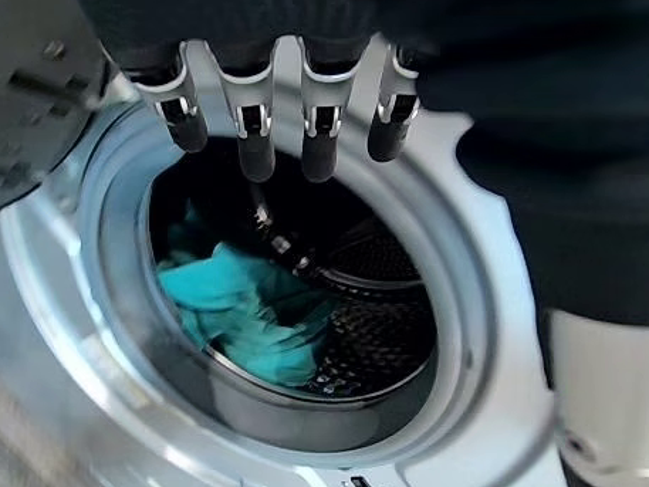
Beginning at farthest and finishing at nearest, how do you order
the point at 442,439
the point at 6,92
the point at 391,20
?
the point at 442,439 > the point at 6,92 > the point at 391,20

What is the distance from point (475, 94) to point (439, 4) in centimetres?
1.4

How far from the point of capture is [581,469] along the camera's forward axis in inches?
4.75

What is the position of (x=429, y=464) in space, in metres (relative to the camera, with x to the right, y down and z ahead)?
(0.081, 0.173, 0.344)

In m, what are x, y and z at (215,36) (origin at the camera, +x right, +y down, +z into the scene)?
(-0.020, -0.037, 0.080)

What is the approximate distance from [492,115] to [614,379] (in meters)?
0.065

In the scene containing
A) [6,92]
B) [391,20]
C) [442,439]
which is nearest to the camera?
[391,20]

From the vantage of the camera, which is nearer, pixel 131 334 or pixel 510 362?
pixel 510 362

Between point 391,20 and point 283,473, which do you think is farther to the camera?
point 283,473

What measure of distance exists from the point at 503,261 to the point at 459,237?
27 mm

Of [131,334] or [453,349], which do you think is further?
[131,334]

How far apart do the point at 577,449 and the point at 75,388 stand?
0.491 m

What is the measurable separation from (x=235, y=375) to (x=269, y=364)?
39 millimetres

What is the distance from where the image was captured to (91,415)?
469 millimetres

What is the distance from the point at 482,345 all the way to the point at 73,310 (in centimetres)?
37.0

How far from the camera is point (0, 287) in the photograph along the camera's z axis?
42.0 centimetres

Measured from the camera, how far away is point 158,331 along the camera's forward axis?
438 mm

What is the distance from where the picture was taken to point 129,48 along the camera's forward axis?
0.087 metres

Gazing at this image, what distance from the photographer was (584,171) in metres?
0.064

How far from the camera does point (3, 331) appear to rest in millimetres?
452

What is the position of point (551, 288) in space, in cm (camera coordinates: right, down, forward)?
(4.4, 0.9, 9.1)

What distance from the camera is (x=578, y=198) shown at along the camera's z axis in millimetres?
68

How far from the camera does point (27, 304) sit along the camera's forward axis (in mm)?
416
